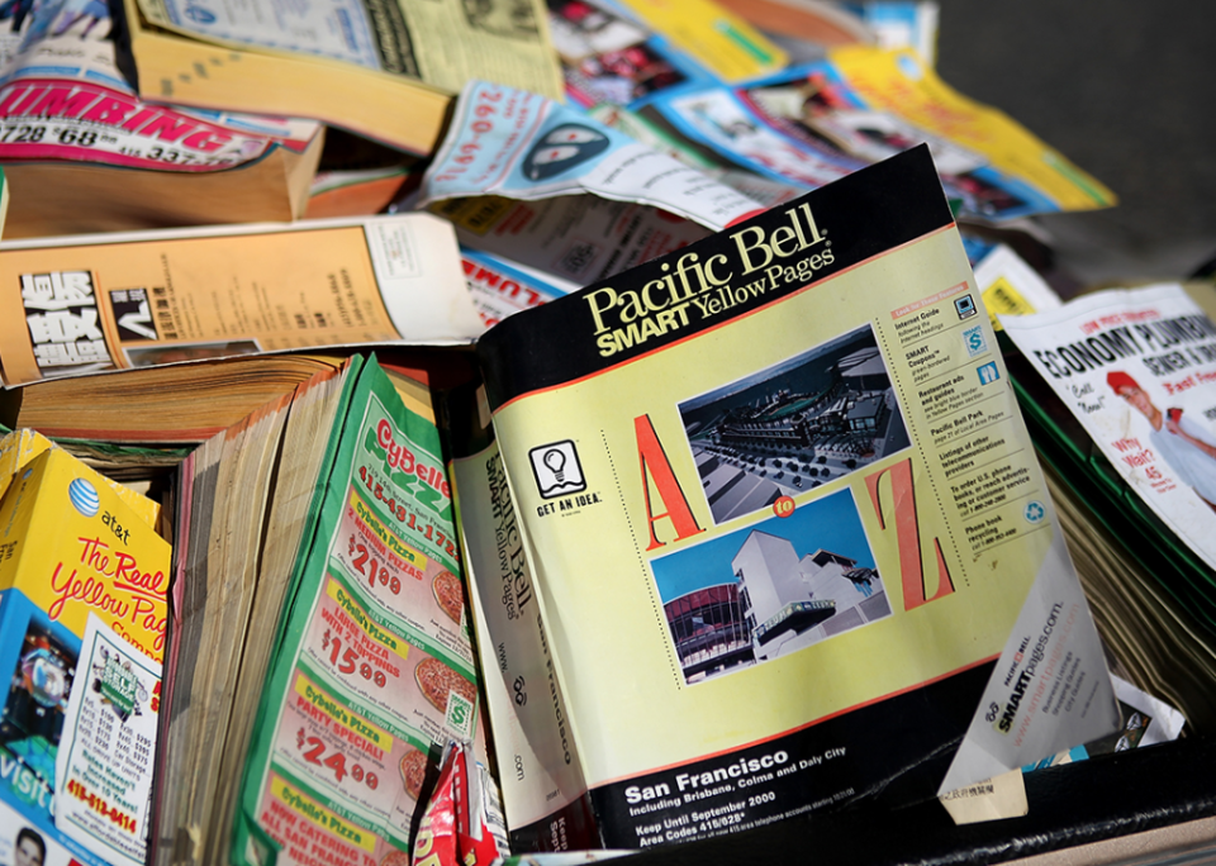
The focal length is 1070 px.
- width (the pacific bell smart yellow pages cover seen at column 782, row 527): 25.4 centimeters.
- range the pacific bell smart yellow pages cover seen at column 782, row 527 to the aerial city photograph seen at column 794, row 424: 4.4 centimeters.
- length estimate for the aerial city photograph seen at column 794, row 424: 9.0 centimeters.
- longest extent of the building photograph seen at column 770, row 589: 8.9 centimeters.
